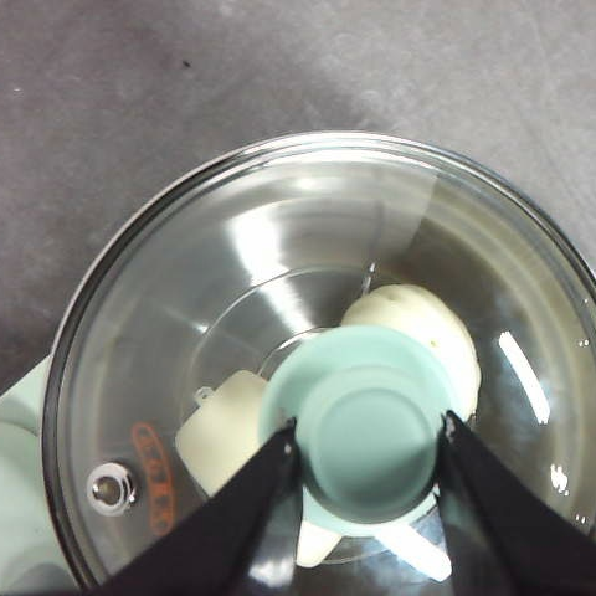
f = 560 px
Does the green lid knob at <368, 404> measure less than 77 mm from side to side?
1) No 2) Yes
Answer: 2) Yes
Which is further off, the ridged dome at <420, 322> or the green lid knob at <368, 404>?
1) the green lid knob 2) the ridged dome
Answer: 2) the ridged dome
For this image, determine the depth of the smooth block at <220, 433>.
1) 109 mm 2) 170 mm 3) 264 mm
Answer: 2) 170 mm
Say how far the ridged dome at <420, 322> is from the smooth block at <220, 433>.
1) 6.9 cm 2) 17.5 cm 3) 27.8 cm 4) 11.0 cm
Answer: 1) 6.9 cm
